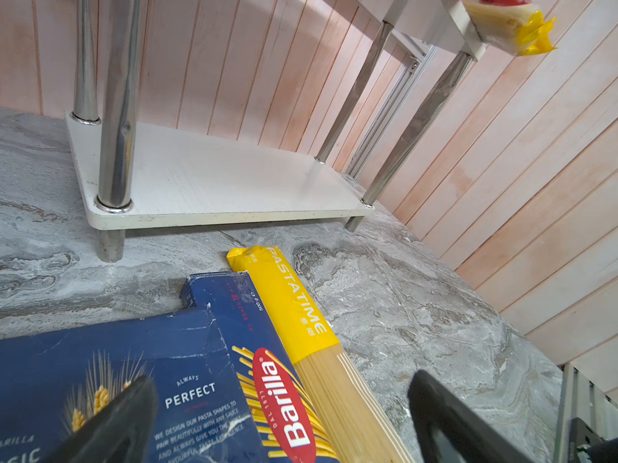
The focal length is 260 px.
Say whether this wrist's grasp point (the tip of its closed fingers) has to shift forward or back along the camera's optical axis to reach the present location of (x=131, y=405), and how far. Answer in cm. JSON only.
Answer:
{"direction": "back", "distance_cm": 2.1}

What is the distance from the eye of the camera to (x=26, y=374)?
11.1 cm

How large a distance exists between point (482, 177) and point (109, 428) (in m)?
0.88

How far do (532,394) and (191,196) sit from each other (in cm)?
62.1

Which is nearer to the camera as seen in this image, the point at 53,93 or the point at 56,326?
the point at 56,326

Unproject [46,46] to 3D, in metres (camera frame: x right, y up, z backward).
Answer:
(-0.389, 0.259, -0.351)

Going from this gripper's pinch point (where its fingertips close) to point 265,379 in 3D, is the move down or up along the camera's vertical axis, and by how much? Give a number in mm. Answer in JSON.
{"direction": "down", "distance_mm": 47}

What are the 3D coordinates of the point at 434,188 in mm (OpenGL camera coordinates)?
(369, 119, -827)

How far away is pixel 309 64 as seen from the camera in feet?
2.09

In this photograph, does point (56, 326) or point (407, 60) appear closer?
point (56, 326)

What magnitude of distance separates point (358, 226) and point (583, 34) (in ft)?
1.98

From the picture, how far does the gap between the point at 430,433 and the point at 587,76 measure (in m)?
0.86

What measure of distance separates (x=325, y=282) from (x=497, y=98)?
0.68m

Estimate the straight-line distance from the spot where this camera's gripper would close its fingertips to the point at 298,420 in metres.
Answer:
0.10

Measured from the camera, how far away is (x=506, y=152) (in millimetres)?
718

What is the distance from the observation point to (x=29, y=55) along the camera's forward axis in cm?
34.5

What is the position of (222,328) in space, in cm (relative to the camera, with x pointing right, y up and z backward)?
(-7.2, -7.4, -20.5)

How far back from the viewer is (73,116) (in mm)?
282

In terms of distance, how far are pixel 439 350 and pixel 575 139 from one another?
1.855 feet

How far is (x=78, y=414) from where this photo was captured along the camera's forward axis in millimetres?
111

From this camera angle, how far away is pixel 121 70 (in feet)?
0.54

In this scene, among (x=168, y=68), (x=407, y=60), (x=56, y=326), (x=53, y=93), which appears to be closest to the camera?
(x=56, y=326)

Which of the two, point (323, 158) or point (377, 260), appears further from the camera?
point (323, 158)

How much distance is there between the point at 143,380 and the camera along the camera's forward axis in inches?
3.19

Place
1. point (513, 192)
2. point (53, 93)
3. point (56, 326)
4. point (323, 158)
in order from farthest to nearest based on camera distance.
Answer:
1. point (513, 192)
2. point (323, 158)
3. point (53, 93)
4. point (56, 326)

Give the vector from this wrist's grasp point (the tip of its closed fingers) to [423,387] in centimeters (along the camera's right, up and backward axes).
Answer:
(4.8, 0.5, 0.3)

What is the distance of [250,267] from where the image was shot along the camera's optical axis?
1.014 feet
